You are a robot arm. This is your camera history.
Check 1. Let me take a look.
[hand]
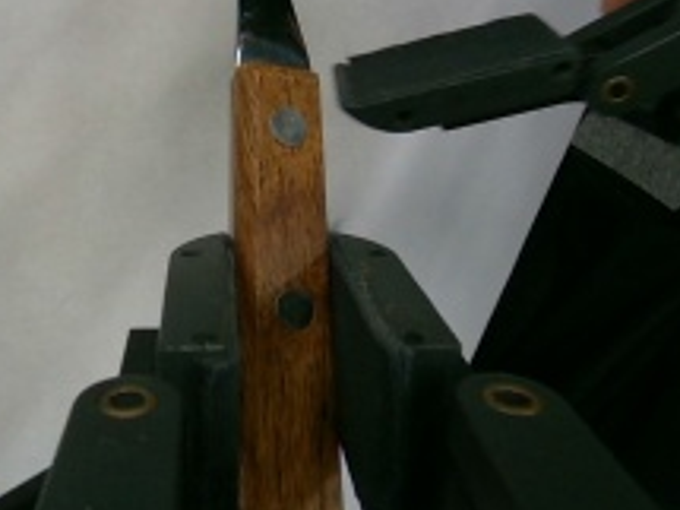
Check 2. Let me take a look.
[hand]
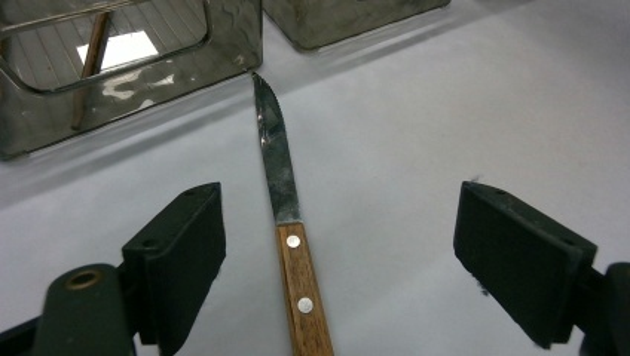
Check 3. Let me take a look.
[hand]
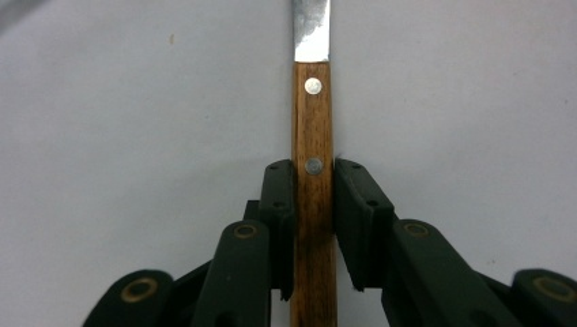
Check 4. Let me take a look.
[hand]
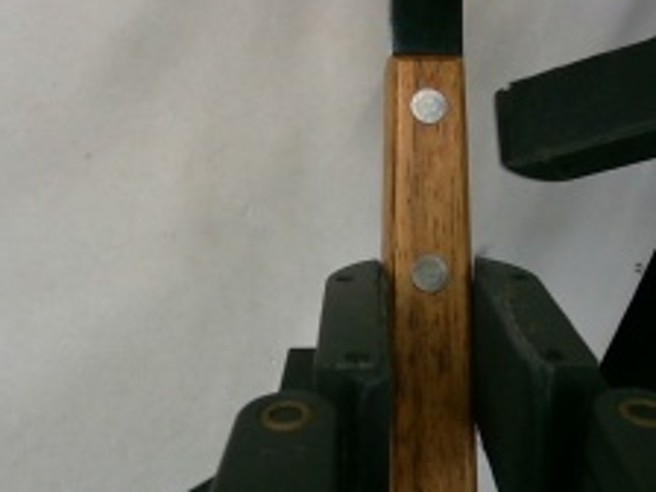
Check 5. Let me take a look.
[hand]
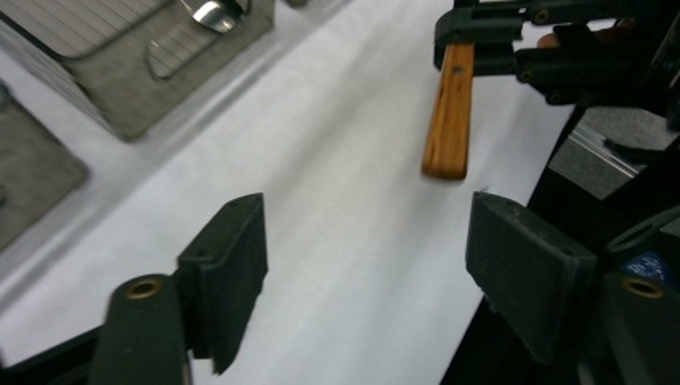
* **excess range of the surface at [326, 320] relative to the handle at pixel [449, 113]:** 4.8 cm
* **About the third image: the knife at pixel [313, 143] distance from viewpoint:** 9.0 cm
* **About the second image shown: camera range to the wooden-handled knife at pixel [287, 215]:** 15.5 cm
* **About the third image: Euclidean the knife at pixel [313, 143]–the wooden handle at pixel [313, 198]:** 1.6 cm
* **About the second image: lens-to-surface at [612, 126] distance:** 21.5 cm
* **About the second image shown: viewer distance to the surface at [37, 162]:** 15.8 cm
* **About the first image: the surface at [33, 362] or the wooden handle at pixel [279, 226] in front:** the wooden handle at pixel [279, 226]
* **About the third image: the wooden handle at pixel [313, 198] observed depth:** 8.9 cm
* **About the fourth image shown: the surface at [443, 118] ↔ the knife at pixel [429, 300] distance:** 2.5 cm
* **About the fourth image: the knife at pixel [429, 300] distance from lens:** 8.5 cm
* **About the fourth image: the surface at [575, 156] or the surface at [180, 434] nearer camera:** the surface at [575, 156]
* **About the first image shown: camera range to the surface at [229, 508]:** 6.9 cm
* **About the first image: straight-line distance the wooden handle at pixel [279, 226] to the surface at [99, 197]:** 11.1 cm
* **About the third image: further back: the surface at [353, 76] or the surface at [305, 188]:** the surface at [353, 76]
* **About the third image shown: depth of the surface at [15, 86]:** 11.0 cm
